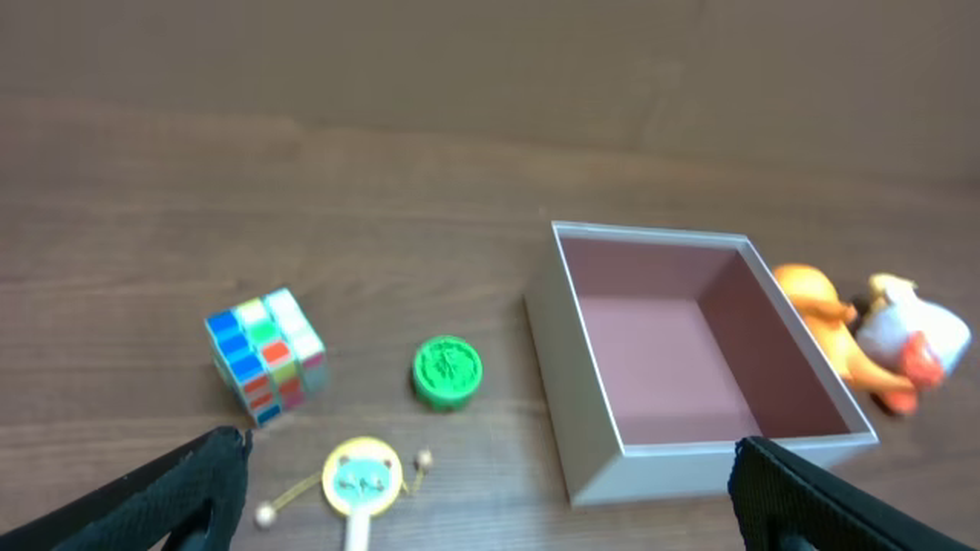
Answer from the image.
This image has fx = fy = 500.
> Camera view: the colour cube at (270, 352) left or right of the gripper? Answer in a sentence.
To line up with the colour cube at (270, 352), the gripper must shift left.
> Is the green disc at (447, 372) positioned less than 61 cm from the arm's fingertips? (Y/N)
Y
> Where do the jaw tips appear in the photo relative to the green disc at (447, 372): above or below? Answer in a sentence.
The jaw tips appear below the green disc at (447, 372) in the photo.
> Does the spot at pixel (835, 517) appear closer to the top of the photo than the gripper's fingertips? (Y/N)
N.
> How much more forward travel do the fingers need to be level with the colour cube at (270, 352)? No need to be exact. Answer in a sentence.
Looking down the gripper's axis, the fingertips are behind the colour cube at (270, 352) by 0.19 m.
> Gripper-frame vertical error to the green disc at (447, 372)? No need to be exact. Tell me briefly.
Move the gripper 0.16 m down.
